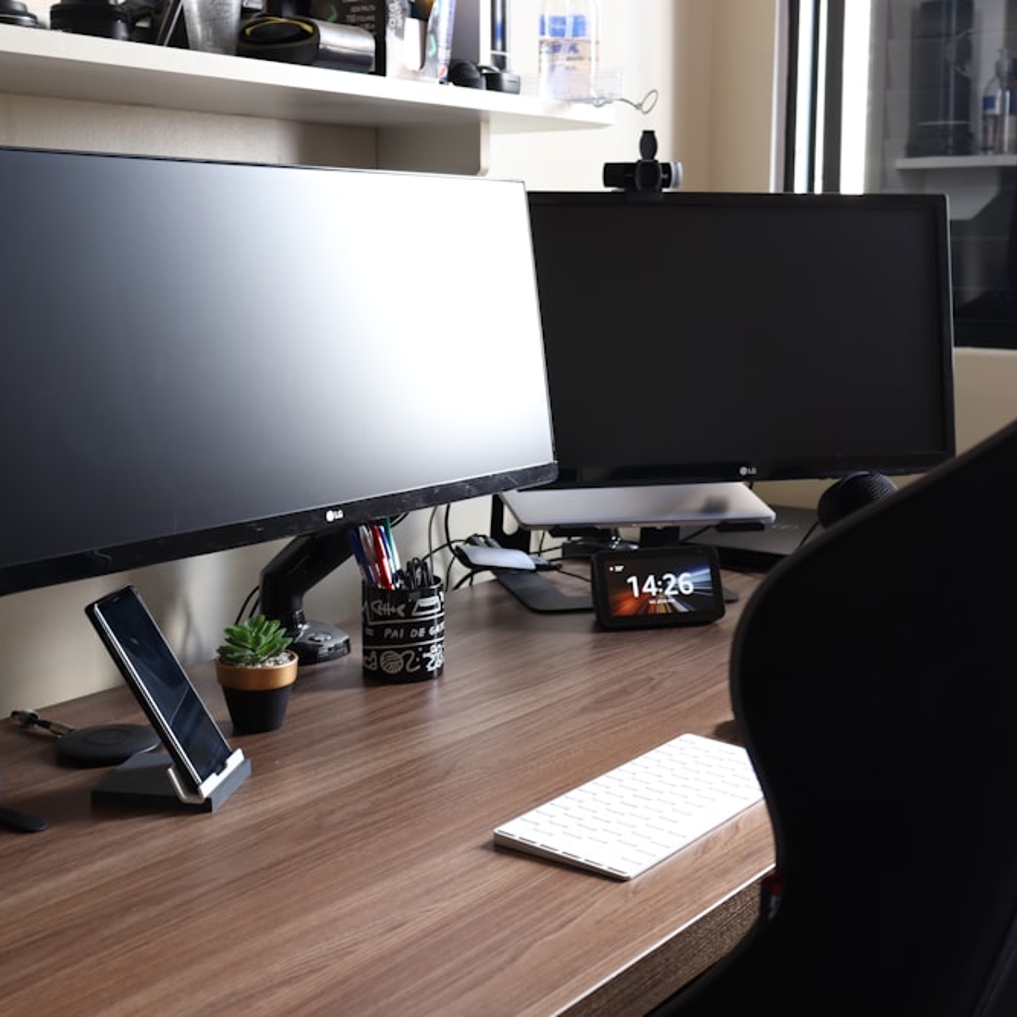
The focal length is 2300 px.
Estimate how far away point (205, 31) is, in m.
1.959
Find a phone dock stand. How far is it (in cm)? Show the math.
Pixel: (168, 786)
Endpoints: (92, 789), (249, 775)
Size in pixels = sqrt((249 - 92)^2 + (789 - 775)^2) = 158 px
True size ≈ 12.0 cm
Distance = focal length * true size / size in pixels = 2300 * 12.0 / 158 = 174.7 cm
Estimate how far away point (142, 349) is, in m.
1.767
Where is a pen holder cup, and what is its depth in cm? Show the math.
Pixel: (403, 633)
Endpoints: (401, 680), (404, 590)
Size in pixels = sqrt((404 - 401)^2 + (680 - 590)^2) = 90 px
True size ≈ 8.0 cm
Distance = focal length * true size / size in pixels = 2300 * 8.0 / 90 = 204.4 cm
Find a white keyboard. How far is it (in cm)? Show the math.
Pixel: (641, 808)
Endpoints: (494, 842), (750, 769)
Size in pixels = sqrt((750 - 494)^2 + (842 - 769)^2) = 266 px
True size ≈ 19.9 cm
Distance = focal length * true size / size in pixels = 2300 * 19.9 / 266 = 172.1 cm
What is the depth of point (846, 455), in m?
2.392
